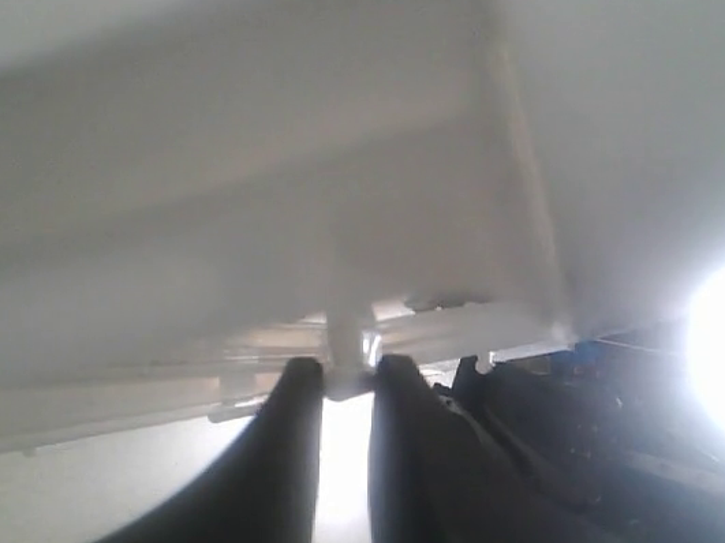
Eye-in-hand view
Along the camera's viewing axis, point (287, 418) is 9.4 centimeters out.
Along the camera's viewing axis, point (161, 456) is 35.2 centimeters out.
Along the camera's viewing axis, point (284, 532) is 7.1 centimeters out.
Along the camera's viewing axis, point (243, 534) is 6.4 centimeters out.
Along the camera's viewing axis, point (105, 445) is 31.4 centimeters out.
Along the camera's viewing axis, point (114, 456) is 31.7 centimeters out.
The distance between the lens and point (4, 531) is 25.3 centimeters.
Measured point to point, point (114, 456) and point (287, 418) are 25.6 centimeters apart.
